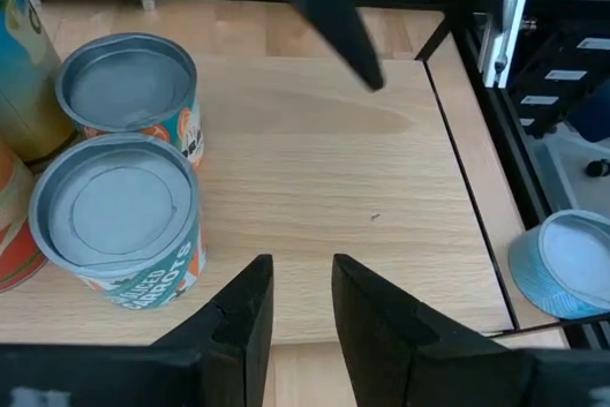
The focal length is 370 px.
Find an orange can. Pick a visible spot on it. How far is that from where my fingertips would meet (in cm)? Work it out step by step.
Where the fingertips would meet: pixel (300, 269), depth ~ 11.0 cm
Orange can: pixel (130, 90), depth ~ 18.1 cm
Forward = object depth - fingertip depth = 18.1 - 11.0 = 7.1 cm
Right of the fingertips ~ -7.6 cm
Down from the fingertips ~ -7.4 cm
Distance = sqrt(forward**2 + right**2 + down**2) = sqrt(7.1**2 + (-7.6)**2 + (-7.4)**2) = 12.8 cm
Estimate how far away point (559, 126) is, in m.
1.382
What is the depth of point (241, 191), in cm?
21.9
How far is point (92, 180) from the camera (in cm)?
15.5
